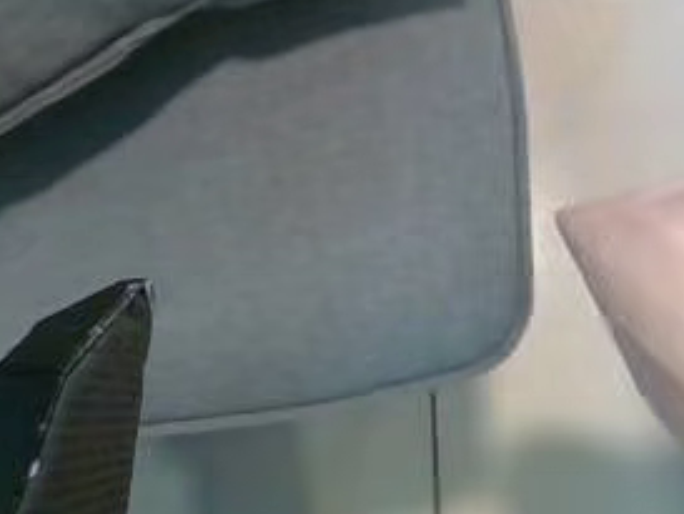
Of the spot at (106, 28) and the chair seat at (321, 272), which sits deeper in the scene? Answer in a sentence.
Between the spot at (106, 28) and the chair seat at (321, 272), the object deeper in the scene is the chair seat at (321, 272).

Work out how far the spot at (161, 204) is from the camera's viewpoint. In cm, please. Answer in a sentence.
The distance from the camera to the spot at (161, 204) comes out to 37 centimeters.

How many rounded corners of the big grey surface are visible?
One rounded corner is visible.

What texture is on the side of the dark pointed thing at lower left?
fine ridges

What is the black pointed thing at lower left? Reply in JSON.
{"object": "gripper finger"}

